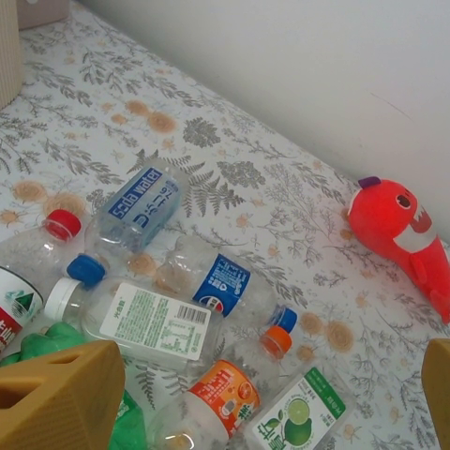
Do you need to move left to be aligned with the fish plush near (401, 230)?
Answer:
No
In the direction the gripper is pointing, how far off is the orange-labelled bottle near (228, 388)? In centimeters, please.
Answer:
15.7 cm
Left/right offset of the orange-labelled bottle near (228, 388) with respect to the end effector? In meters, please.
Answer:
Left 0.038 m
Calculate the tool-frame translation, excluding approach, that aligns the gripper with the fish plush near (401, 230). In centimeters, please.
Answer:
Right 17.2 cm, down 15.1 cm
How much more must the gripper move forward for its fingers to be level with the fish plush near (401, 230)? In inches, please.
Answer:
14.4 in
